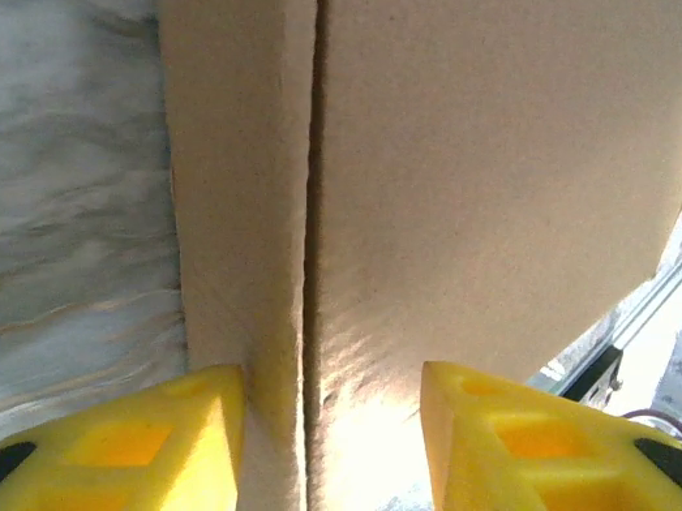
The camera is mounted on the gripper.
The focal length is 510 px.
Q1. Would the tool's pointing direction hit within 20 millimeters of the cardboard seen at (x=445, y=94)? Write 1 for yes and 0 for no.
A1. 0

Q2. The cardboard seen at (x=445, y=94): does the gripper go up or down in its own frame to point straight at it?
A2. up

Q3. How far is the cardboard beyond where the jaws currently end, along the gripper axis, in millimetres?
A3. 18

